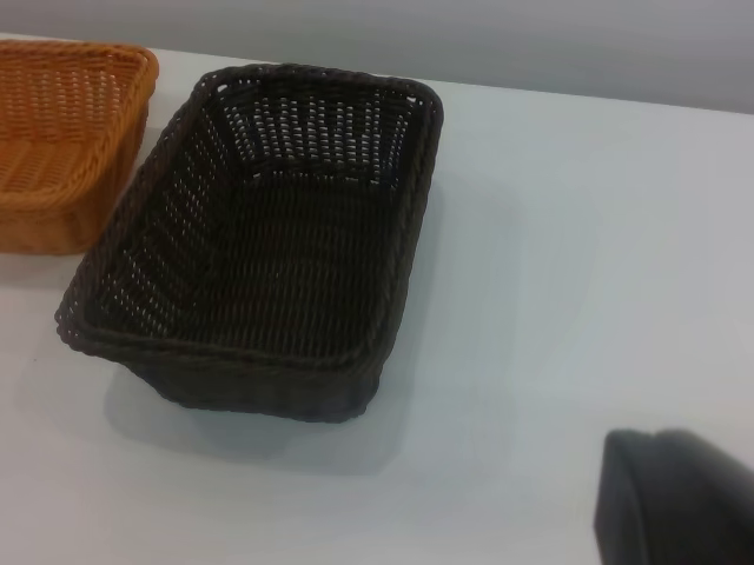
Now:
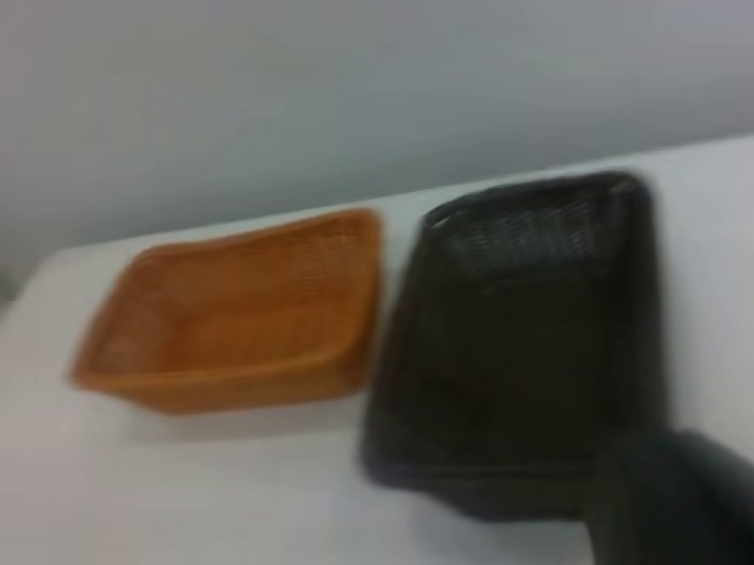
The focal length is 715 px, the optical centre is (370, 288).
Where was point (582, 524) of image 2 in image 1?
[289, 421]
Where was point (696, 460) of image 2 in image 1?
on the gripper
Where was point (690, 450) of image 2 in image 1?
on the gripper
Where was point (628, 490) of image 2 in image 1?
on the gripper
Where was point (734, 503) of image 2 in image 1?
on the gripper
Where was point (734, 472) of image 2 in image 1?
on the gripper
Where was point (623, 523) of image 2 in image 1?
on the gripper
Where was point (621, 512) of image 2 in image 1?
on the gripper
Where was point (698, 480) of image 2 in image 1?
on the gripper
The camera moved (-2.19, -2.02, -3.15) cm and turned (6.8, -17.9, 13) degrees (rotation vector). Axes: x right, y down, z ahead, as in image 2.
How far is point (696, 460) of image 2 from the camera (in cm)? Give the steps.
Match in image 1: it moves with the camera, so can't triangulate
Depth by eye ≈ 11.4 cm
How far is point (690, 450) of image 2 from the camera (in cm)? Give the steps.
Match in image 1: it moves with the camera, so can't triangulate
Depth by eye ≈ 11.8 cm
